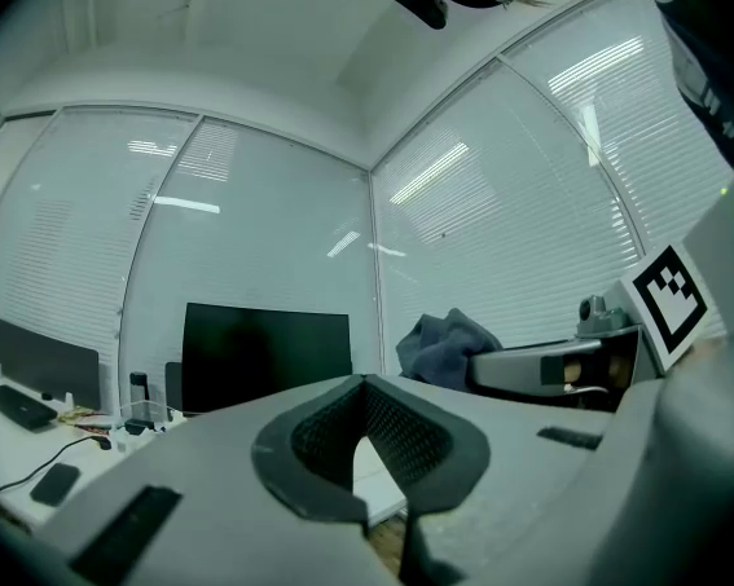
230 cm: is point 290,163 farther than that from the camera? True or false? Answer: False.
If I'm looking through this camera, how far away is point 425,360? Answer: Roughly 15 cm.
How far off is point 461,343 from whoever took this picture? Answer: Roughly 14 cm.
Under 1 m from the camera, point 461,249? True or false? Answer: True.
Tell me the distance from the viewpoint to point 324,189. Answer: Roughly 116 cm.
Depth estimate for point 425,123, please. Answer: Roughly 98 cm.
